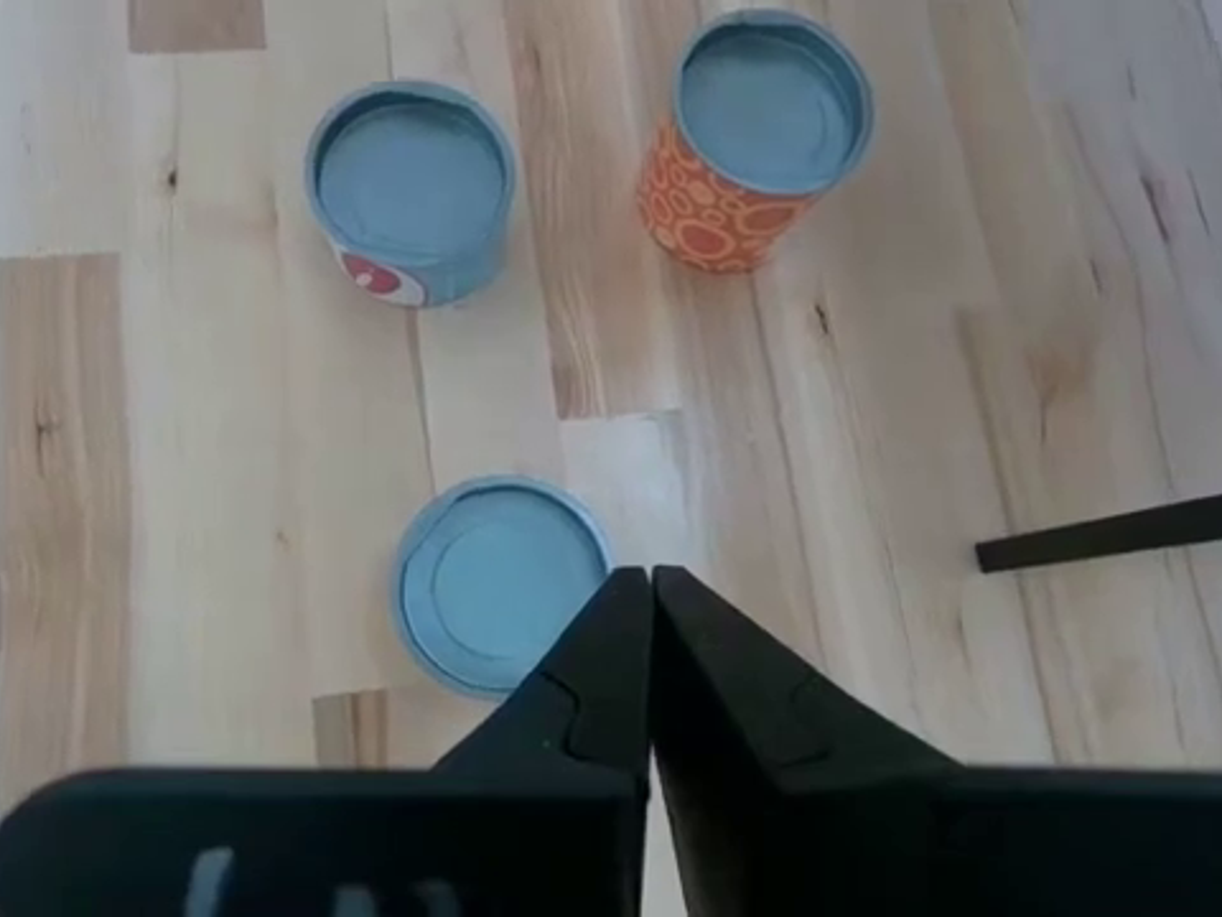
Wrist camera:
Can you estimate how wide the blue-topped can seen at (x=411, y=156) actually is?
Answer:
It's about 6.4 cm across.
